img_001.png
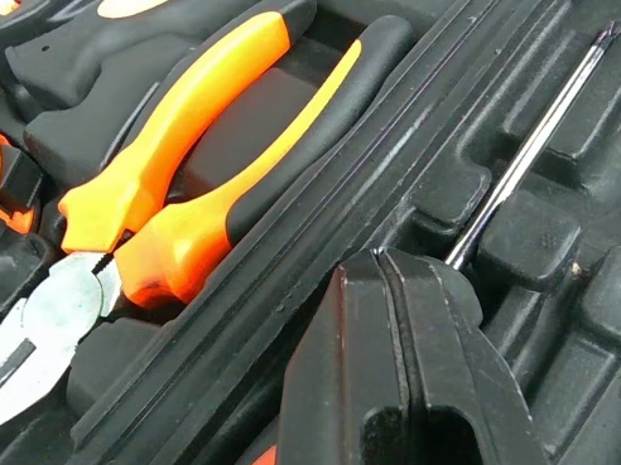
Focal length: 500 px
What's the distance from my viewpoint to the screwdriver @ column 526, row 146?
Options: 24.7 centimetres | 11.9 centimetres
11.9 centimetres
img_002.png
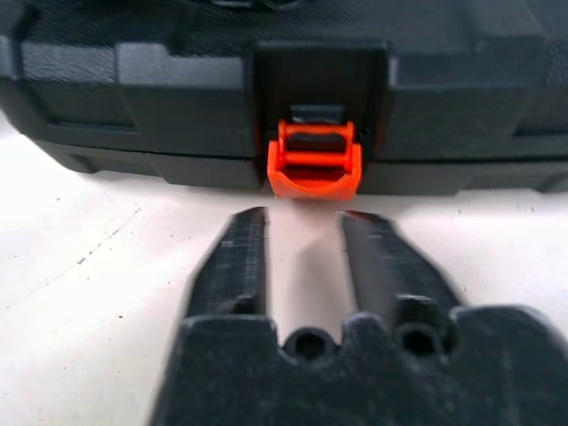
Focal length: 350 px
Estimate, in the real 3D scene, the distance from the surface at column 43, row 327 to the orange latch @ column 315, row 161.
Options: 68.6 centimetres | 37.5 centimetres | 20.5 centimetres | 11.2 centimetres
11.2 centimetres
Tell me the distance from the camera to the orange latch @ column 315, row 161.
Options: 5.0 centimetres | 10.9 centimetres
10.9 centimetres
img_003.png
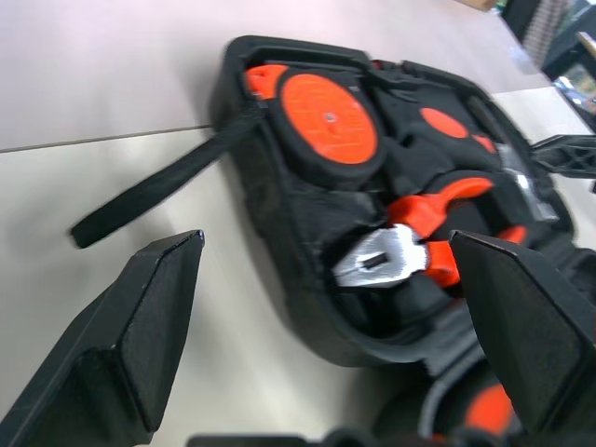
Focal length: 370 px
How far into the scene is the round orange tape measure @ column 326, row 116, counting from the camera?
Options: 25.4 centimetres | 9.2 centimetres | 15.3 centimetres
15.3 centimetres
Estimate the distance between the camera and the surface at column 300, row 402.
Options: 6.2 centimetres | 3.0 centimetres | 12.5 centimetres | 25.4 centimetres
12.5 centimetres
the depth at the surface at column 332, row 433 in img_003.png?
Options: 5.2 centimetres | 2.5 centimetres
5.2 centimetres
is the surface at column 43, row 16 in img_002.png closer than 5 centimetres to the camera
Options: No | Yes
No
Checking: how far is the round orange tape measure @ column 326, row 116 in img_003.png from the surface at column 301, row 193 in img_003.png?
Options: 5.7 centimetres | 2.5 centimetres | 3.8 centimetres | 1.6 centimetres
3.8 centimetres
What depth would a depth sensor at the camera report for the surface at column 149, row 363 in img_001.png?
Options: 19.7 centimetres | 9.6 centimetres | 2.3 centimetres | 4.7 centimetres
9.6 centimetres
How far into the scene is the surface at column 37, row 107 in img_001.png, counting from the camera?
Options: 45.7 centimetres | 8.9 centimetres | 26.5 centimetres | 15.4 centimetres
15.4 centimetres
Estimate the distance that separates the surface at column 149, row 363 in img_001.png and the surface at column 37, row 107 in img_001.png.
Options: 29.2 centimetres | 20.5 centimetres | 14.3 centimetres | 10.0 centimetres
10.0 centimetres
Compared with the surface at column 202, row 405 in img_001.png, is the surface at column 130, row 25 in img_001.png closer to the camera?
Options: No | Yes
No
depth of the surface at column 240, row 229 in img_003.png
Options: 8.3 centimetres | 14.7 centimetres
14.7 centimetres
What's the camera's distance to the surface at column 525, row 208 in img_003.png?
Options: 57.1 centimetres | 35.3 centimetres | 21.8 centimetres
21.8 centimetres
